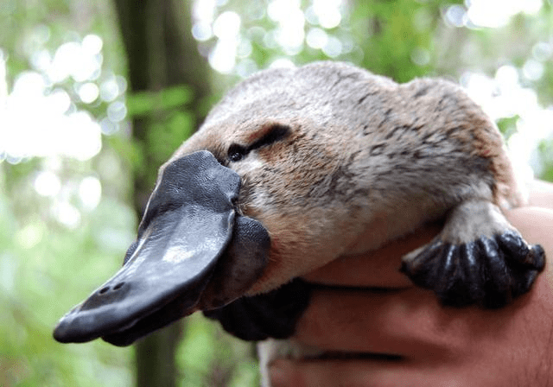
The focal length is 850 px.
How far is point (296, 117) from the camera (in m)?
0.233
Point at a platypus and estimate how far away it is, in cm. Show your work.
Position in the image: (316, 203)
Opposite edges: (60, 320), (506, 155)
Size in pixels = sqrt((506 - 60)^2 + (320 - 155)^2) = 476 px
True size: about 13.0 cm
Distance = focal length * true size / size in pixels = 850 * 13.0 / 476 = 23.2 cm
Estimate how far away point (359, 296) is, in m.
0.269
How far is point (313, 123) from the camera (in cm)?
23.6
